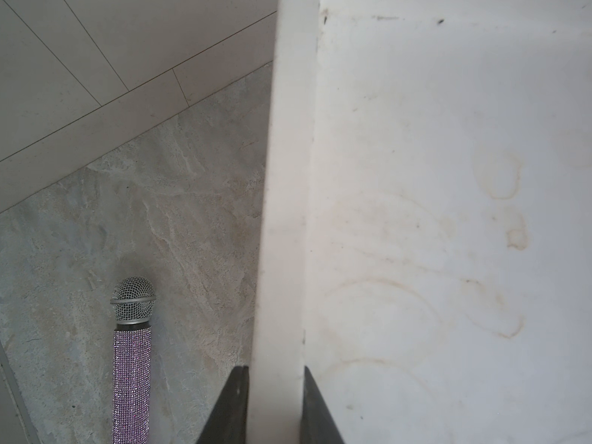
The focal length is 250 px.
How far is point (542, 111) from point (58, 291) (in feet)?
1.555

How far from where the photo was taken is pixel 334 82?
11.8 centimetres

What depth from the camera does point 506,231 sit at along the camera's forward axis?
0.368 feet

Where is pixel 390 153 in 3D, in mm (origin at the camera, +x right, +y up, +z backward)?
(39, 27, -112)

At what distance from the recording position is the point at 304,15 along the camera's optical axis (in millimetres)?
88

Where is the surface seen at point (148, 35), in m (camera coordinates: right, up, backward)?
(-0.160, 0.188, -0.263)

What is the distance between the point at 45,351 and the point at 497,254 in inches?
18.10

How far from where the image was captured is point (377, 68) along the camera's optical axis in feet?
0.390

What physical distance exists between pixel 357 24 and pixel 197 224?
28.5 cm

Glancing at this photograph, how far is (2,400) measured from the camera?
0.263 meters

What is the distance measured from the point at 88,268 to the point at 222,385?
228mm

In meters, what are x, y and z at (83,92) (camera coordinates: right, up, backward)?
(-0.236, 0.135, -0.261)

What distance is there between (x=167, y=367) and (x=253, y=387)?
30.9 cm

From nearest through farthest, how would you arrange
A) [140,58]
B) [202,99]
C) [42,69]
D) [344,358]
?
[344,358]
[42,69]
[140,58]
[202,99]

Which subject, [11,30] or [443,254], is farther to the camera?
[11,30]

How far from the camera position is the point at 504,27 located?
12.9 cm

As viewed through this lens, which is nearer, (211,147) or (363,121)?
(363,121)

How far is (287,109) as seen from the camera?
8.0 centimetres

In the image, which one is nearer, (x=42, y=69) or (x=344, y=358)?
(x=344, y=358)

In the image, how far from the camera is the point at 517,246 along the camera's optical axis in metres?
0.112

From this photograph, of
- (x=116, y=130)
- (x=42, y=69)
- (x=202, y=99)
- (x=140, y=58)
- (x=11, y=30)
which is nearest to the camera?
(x=11, y=30)

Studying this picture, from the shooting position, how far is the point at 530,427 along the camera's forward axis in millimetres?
101

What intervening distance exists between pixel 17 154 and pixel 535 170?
450 mm
